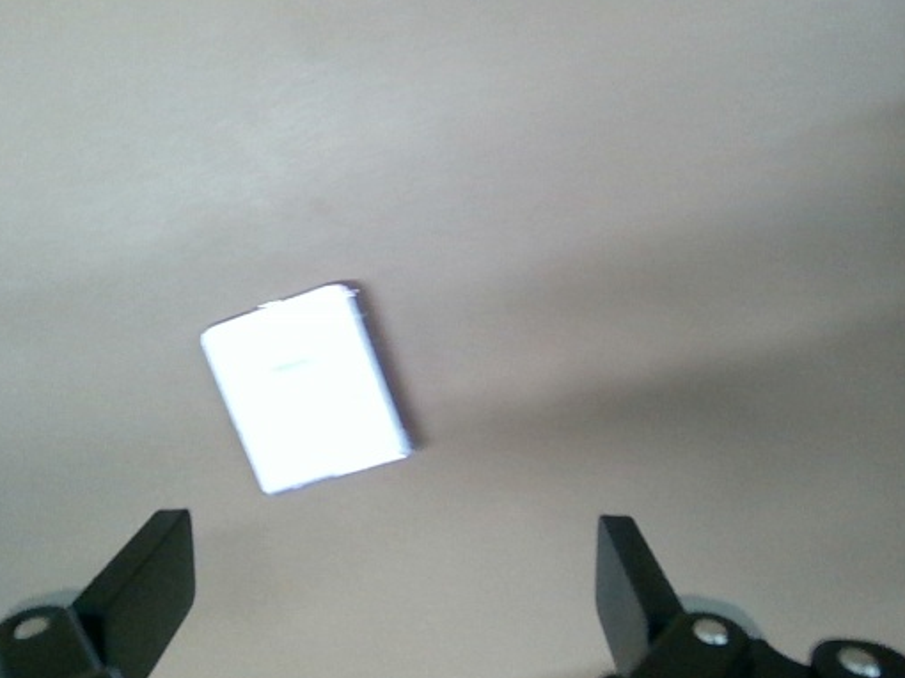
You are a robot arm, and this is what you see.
1. fingertips—the phone at (307, 389) distance?
0.173 metres.
